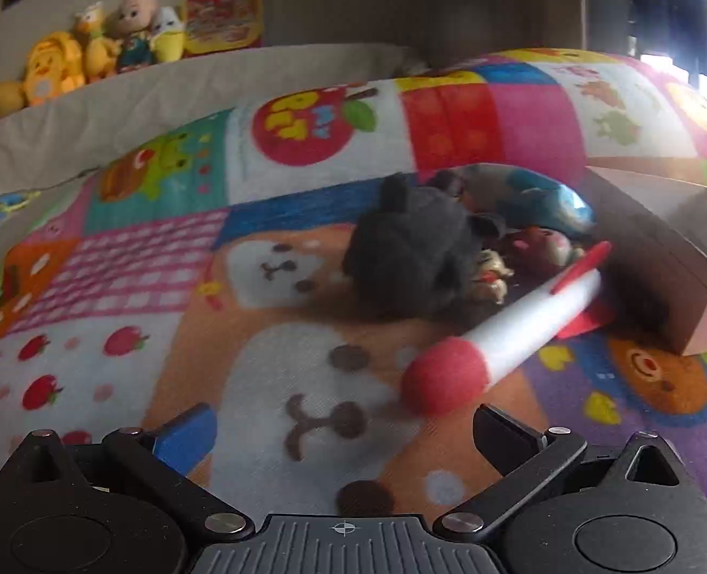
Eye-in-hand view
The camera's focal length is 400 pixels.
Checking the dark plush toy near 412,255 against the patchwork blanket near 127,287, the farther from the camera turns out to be the patchwork blanket.
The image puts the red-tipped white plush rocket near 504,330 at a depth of 192 mm.
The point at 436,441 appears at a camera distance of 170 mm.
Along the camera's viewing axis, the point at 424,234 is 209 mm out.
